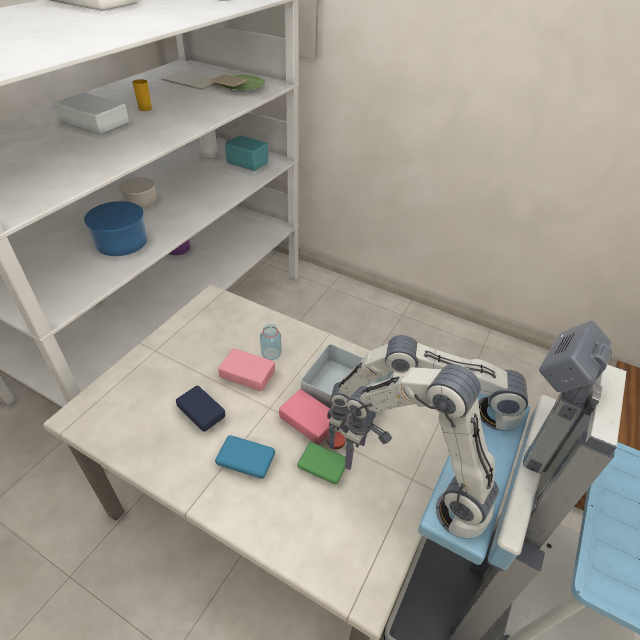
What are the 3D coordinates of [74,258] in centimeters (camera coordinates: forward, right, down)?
(228.6, -115.1, -28.8)

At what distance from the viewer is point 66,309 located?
6.647ft

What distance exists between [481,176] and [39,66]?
7.517ft

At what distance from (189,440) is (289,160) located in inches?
78.39

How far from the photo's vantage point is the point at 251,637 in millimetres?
2021

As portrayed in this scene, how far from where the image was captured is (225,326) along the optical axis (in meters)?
2.254

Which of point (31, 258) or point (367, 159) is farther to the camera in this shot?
point (367, 159)

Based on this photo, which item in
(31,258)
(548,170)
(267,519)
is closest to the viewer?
(267,519)

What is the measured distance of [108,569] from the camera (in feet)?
7.209

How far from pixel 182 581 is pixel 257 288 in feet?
6.805

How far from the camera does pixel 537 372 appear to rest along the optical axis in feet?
10.344

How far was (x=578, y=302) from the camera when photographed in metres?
3.057

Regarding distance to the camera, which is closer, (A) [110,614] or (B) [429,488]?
(B) [429,488]

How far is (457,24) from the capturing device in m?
2.499

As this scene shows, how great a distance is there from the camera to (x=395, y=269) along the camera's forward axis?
11.896 ft

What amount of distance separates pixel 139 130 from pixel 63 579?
205.3cm

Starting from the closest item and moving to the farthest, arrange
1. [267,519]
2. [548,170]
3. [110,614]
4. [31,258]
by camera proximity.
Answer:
[267,519]
[110,614]
[31,258]
[548,170]

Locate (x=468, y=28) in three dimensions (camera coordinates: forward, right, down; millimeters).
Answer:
(2485, 757, -1486)

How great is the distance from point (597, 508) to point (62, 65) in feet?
6.790

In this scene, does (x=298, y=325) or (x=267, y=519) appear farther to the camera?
(x=298, y=325)

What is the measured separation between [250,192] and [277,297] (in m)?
1.000

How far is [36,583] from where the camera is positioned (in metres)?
2.146

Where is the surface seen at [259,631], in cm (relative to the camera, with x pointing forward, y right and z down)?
(203.7, -25.3, 130.2)
